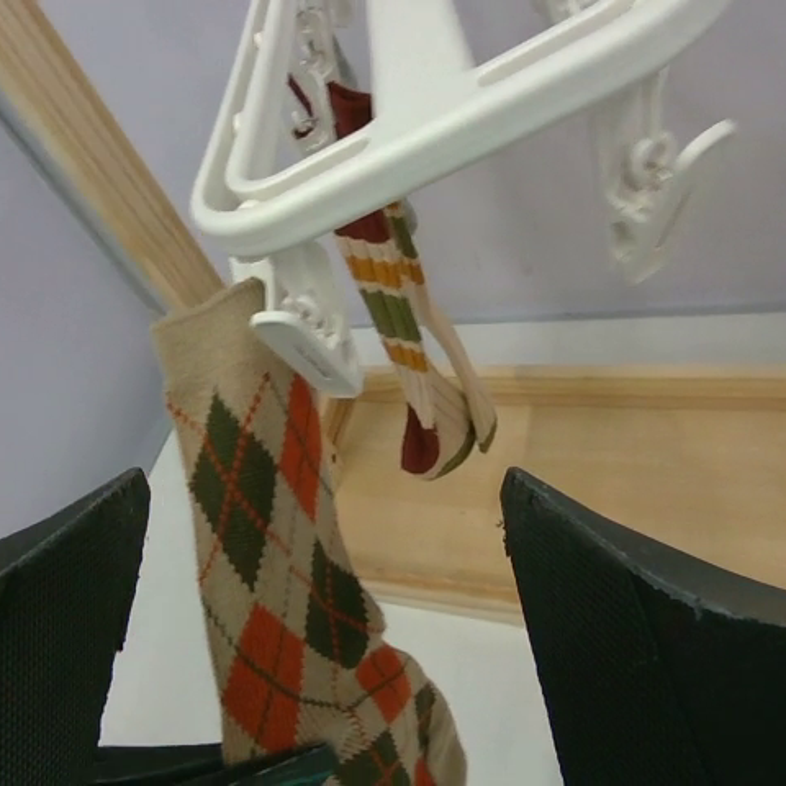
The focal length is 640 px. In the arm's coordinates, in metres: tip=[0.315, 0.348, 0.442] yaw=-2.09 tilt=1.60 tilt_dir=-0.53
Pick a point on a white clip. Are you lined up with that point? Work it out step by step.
White clip: at (302, 323)
Going straight down, the gripper lands: below the picture
Error right in the picture ≈ -0.004 m
Error up in the picture ≈ 0.051 m
Picture right, in the arm's axes = (cos(yaw), sin(yaw)) = (cos(-2.09), sin(-2.09)) = (-0.496, -0.868)
Picture up, in the arm's axes = (-sin(yaw), cos(yaw)) = (0.868, -0.496)
Move = error right × picture right + error up × picture up = -0.004 × (-0.496, -0.868) + 0.051 × (0.868, -0.496) = (0.046, -0.022) m
Target = tip + move = (0.315, 0.348) + (0.046, -0.022) = (0.361, 0.326) m
Distance to move = √(0.046² + (-0.022)²) = 0.051 m
Lined up (within 0.02 m)? 0.051 ≥ 0.02, so no
